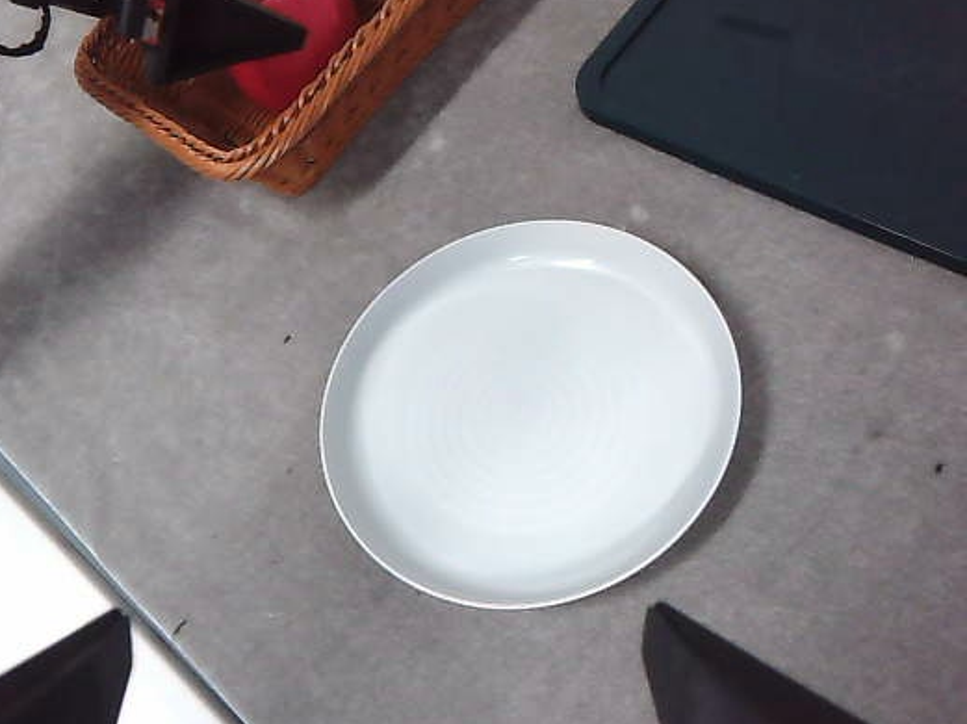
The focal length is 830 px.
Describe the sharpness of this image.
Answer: Slightly soft and grainy
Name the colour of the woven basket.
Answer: Orange-brown
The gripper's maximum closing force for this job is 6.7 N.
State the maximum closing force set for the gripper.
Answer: The maximum closing force is 6.7 N.
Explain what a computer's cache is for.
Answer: A cache keeps frequently used data close at hand so it can be accessed faster.
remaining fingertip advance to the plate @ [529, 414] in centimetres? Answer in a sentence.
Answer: In the gripper's forward direction, the gap from the tips to the plate @ [529, 414] measures 25.2 centimetres.
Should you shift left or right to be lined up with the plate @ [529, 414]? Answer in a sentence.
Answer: To reach the plate @ [529, 414], the hand has to go right.
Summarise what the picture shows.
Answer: An empty, pale round dish sits on a mottled grey surface, with a wicker basket holding something red, a dark flat object with a rounded corner, and dark gripper tips around it.
